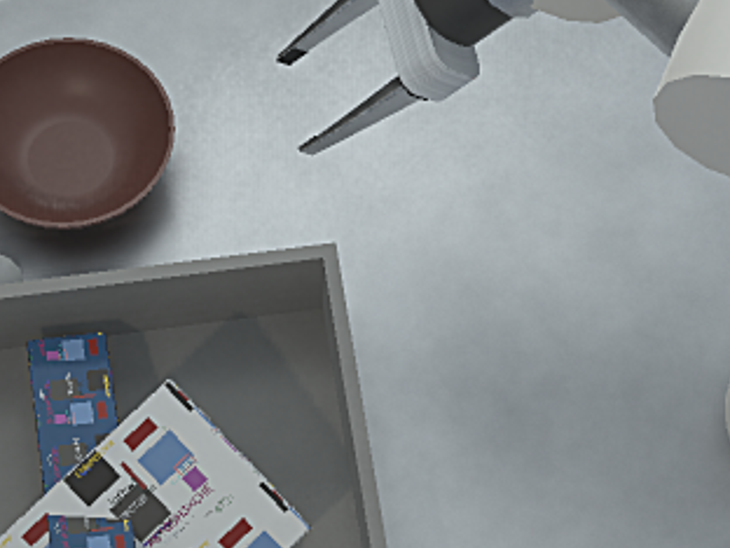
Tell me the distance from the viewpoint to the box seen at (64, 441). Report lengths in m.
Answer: 1.51 meters
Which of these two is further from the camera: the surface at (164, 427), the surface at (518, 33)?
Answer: The surface at (518, 33)
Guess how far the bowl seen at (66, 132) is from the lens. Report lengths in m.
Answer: 1.68 meters
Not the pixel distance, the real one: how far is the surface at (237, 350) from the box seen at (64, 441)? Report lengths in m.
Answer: 0.15 meters
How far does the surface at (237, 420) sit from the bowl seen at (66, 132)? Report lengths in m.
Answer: 0.24 meters
